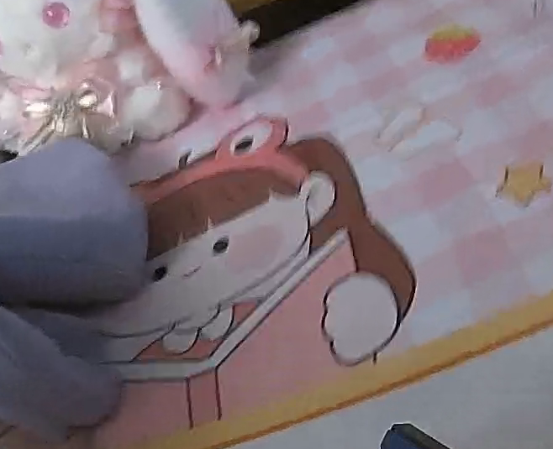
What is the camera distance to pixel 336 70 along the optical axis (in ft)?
1.353

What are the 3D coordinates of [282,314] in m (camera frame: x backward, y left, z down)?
(-0.277, -0.003, 0.040)

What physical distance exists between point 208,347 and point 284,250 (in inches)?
2.41

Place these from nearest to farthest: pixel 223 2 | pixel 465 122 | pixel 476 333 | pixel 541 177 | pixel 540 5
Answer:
pixel 476 333 → pixel 541 177 → pixel 465 122 → pixel 540 5 → pixel 223 2

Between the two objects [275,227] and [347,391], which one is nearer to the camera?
[347,391]

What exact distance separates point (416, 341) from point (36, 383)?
159 millimetres

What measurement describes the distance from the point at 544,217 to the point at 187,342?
0.172m

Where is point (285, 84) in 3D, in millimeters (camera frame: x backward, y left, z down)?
(-428, -8, -97)

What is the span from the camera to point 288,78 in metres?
0.431

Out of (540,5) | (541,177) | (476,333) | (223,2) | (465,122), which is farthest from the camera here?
(223,2)

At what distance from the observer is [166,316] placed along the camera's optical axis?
308 millimetres

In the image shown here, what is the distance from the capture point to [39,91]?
0.432m

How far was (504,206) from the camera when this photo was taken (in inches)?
10.48

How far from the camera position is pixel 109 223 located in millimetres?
314

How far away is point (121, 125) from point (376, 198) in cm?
21.0

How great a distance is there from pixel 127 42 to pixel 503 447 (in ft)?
1.109

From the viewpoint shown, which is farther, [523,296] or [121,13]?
[121,13]

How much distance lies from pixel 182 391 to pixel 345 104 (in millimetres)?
202

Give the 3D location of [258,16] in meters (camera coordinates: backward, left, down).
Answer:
(-0.498, 0.011, -0.171)

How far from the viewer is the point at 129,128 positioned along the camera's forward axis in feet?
1.423

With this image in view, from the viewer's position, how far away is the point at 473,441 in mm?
197

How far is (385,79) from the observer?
1.240 feet

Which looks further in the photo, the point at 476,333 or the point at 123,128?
the point at 123,128
